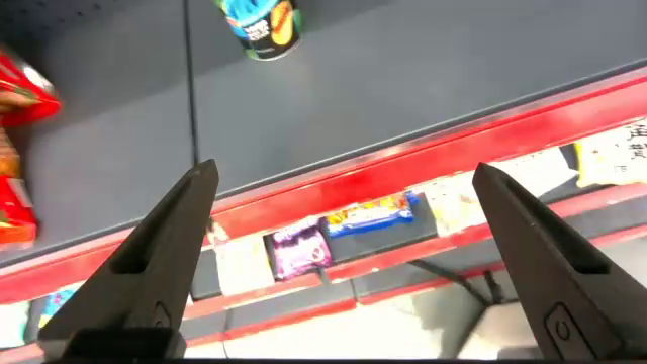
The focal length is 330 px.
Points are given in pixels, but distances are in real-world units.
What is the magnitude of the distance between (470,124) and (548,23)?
0.350 feet

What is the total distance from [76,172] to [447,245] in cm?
58.4

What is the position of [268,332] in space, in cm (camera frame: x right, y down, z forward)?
(-18.1, 47.2, 108.5)

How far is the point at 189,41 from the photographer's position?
352mm

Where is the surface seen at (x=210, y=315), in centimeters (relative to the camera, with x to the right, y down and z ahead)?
(-36.5, 41.3, 107.1)

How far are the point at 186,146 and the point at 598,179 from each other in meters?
0.66

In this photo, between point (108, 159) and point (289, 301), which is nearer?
point (108, 159)

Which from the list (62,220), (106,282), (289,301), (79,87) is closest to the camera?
(106,282)

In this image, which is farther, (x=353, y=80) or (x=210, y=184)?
(x=353, y=80)

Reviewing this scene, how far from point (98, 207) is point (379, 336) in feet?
3.01

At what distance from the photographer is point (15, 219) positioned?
0.980 feet

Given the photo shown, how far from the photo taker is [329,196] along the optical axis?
0.27 m

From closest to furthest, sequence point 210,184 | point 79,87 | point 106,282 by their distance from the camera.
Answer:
point 106,282, point 210,184, point 79,87

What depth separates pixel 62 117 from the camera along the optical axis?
0.36 meters

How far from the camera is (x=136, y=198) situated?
293 mm

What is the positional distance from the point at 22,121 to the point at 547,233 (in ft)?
1.62

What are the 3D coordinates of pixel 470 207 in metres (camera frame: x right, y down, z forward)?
(0.269, 0.035, 0.606)

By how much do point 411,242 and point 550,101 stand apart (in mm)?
422

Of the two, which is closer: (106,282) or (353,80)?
(106,282)

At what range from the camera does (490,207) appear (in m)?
0.12

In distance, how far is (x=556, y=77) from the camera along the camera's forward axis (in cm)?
23.8

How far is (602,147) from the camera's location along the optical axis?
58.0cm

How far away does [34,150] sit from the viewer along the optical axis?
0.35 metres
